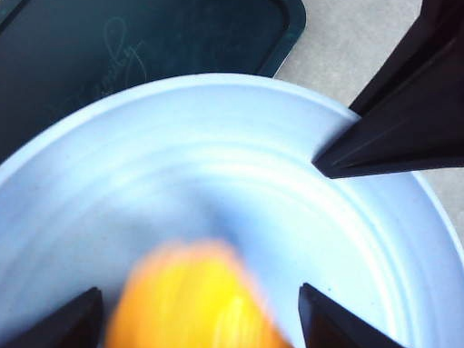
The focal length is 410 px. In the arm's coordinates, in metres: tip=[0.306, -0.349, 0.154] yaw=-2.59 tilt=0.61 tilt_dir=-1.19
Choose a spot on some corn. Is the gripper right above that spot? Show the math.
Corn: at (195, 334)
Where the gripper would land: (205, 296)
Error right in the picture ≈ -0.004 m
Error up in the picture ≈ -0.009 m
Picture right, in the arm's axes = (cos(yaw), sin(yaw)) = (cos(-2.59), sin(-2.59)) = (-0.852, -0.524)
Picture up, in the arm's axes = (-sin(yaw), cos(yaw)) = (0.524, -0.852)
Move = error right × picture right + error up × picture up = -0.004 × (-0.852, -0.524) + (-0.009) × (0.524, -0.852) = (-0.001, 0.010) m
Goal = tip + move = (0.306, -0.349) + (-0.001, 0.010) = (0.305, -0.339) m
Distance to move = √((-0.001)² + 0.010²) = 0.010 m
Lined up (within 0.02 m)? 0.010 < 0.02, so yes
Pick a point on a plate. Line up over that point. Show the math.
Plate: at (223, 153)
Where the gripper would land: (205, 296)
Error right in the picture ≈ 0.009 m
Error up in the picture ≈ 0.051 m
Picture right, in the arm's axes = (cos(yaw), sin(yaw)) = (cos(-2.59), sin(-2.59)) = (-0.852, -0.524)
Picture up, in the arm's axes = (-sin(yaw), cos(yaw)) = (0.524, -0.852)
Move = error right × picture right + error up × picture up = 0.009 × (-0.852, -0.524) + 0.051 × (0.524, -0.852) = (0.019, -0.048) m
Goal = tip + move = (0.306, -0.349) + (0.019, -0.048) = (0.325, -0.397) m
Distance to move = √(0.019² + (-0.048)²) = 0.052 m
Lined up before the move (within 0.02 m)? 0.052 ≥ 0.02, so no
